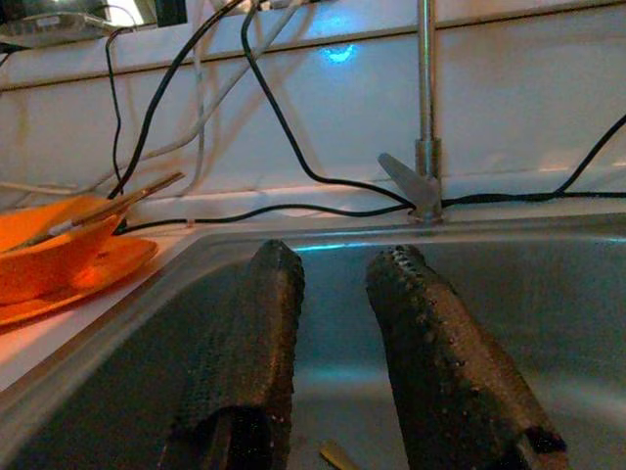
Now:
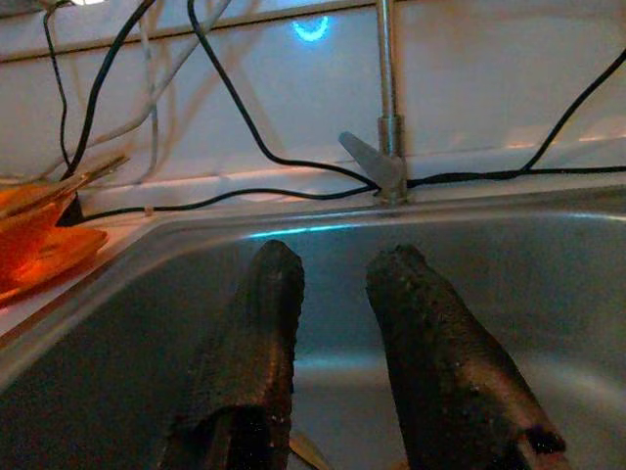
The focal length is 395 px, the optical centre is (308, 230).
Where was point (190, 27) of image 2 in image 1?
[241, 52]
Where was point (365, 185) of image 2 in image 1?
[400, 204]
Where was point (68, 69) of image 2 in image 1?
[125, 88]
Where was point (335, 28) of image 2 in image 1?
[378, 54]
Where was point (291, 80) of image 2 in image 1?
[332, 102]
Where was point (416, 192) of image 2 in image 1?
[450, 212]
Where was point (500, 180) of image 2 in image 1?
[534, 202]
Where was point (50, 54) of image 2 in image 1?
[109, 75]
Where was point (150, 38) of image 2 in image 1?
[202, 61]
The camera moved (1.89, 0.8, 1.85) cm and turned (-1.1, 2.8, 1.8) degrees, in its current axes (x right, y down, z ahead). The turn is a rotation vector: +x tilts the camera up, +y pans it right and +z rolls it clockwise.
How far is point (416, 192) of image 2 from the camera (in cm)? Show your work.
Same point in image 1: (450, 212)
Lens distortion: small
With the camera's turn undone = (450, 212) rotated by (1.1, -2.8, -1.8) degrees = (428, 201)
Parallax in x = 428 - 416 = 12 px
Pixels from centre = 428 - 308 = 120 px
Depth = (focal length * move right - pixels from centre * move ahead) / parallax = (395 * 1.89 - 120 * 1.85) / 12 = (746.55 - 222) / 12 = 524.55 / 12 = 43.7 cm
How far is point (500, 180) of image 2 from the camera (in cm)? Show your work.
Same point in image 1: (534, 202)
Lens distortion: small
With the camera's turn undone = (534, 202) rotated by (1.1, -2.8, -1.8) degrees = (508, 189)
Parallax in y = 189 - 180 = 9 px, too small to triangulate
Depth by eye ~ 43.0 cm
